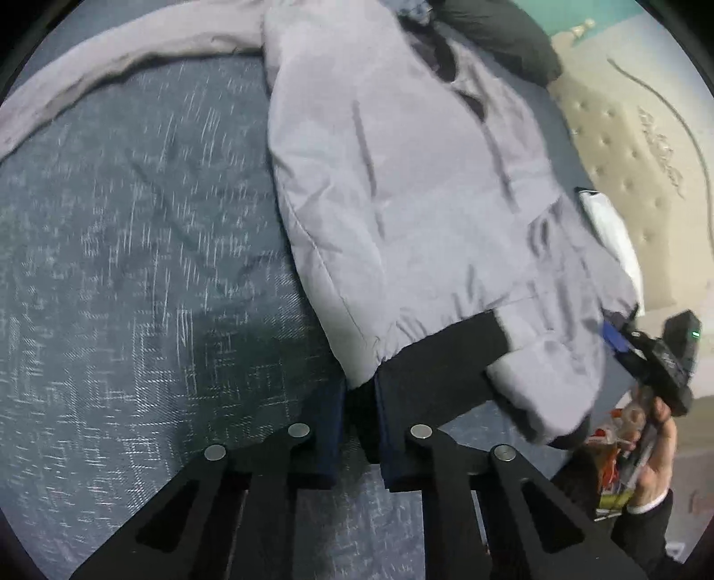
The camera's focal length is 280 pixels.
[INFO] depth at the spot at pixel (354, 470) (centimetres): 13.9
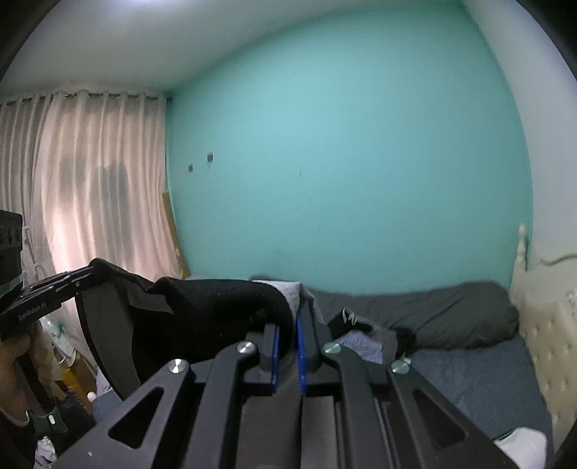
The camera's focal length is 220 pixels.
[INFO] depth at the spot at pixel (460, 253) (centimetres): 94.6
